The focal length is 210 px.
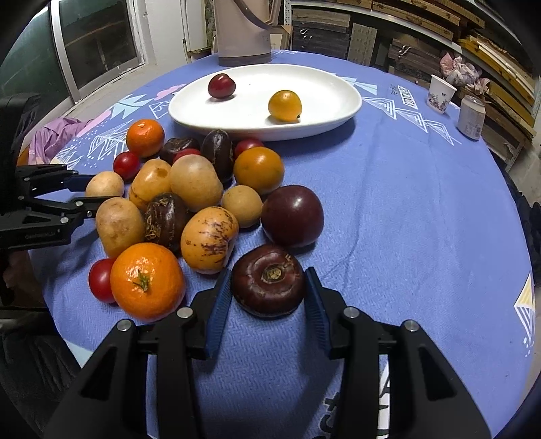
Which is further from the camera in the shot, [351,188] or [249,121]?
[249,121]

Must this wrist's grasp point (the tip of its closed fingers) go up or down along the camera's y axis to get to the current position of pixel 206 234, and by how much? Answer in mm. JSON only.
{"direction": "up", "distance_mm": 30}

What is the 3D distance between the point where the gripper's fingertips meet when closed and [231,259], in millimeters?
28

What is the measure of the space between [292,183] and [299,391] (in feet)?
0.51

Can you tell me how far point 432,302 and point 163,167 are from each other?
22.7 cm

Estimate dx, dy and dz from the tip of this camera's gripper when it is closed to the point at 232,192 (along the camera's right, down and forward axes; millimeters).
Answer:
(-24, -56, 8)

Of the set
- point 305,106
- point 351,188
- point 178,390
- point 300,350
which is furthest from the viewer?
point 305,106

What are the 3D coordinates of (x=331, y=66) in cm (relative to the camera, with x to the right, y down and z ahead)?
(17.6, -42.8, 43.0)

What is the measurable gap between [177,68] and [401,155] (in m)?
0.65

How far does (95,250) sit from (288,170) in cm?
19.1

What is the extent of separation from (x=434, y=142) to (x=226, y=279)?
1.117 ft

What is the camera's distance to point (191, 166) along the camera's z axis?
130 millimetres

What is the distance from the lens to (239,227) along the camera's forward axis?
0.459ft

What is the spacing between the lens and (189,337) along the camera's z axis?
0.216 ft

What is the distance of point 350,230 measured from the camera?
0.476ft

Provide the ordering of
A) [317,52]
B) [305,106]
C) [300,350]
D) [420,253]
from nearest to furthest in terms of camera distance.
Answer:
[300,350] < [420,253] < [305,106] < [317,52]

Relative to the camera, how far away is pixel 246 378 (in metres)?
0.09

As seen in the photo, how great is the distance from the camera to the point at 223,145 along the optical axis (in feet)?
0.49

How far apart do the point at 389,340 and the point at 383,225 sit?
4.10 inches

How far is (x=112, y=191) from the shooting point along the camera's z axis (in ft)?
0.49

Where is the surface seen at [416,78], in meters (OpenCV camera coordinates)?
(0.930, -0.899, 0.804)

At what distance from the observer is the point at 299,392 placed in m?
0.08

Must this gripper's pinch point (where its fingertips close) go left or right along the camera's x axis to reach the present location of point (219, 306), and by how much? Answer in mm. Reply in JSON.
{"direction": "left", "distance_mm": 23}

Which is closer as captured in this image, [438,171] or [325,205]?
[325,205]

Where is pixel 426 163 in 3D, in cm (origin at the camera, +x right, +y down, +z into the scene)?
(19.5, -7.2, 19.3)

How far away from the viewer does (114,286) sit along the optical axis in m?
0.09
